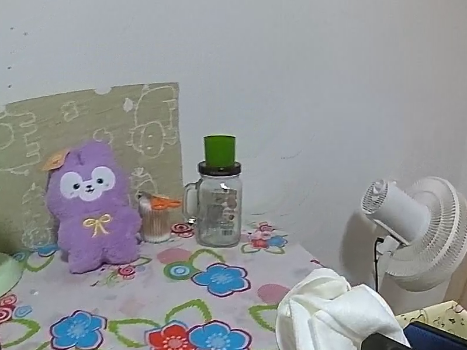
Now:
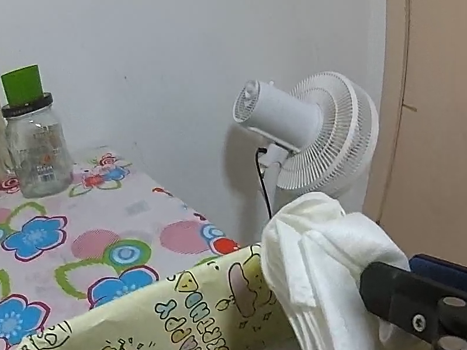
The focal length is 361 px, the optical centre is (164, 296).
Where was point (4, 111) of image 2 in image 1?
[201, 168]
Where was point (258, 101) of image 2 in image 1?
[385, 198]
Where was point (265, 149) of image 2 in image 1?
[382, 239]
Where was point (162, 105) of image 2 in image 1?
[306, 187]
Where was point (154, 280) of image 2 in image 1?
hidden
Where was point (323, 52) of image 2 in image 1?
[431, 155]
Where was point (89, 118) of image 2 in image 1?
[250, 187]
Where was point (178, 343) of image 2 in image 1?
out of view
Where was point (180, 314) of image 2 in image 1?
hidden
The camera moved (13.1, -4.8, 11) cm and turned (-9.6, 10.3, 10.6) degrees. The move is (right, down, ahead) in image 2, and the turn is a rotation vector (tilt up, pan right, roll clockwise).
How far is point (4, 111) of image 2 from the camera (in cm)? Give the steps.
In image 1: (201, 168)
Lens distortion: too large to triangulate
Estimated depth ≈ 39.8 cm
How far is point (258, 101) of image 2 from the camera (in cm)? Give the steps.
In image 1: (385, 198)
Lens distortion: too large to triangulate
Estimated depth ≈ 54.0 cm
